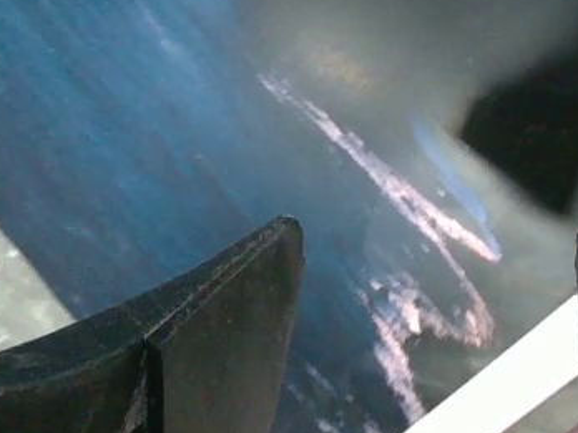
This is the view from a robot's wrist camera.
What distance separates the spot at pixel (334, 43) from the camera, in metres? Round it. -> Around 0.20 m.
How long would a straight line from the spot at pixel (411, 175) to the spot at pixel (264, 90) be, in metres? Round it. -> Around 0.05 m.
Range to the spot at pixel (331, 284), in metres? Round it. -> Around 0.23 m.
What's the z-distance of the spot at pixel (347, 307) from the camera, in metres? Round it. -> Around 0.23 m.
how far is it the spot at pixel (110, 115) to the spot at pixel (347, 307)
(Unit: metres) Round it. -> Around 0.10 m.
What distance separates the spot at pixel (331, 284) from the spot at pixel (20, 92), in metres? Round it. -> Around 0.13 m.
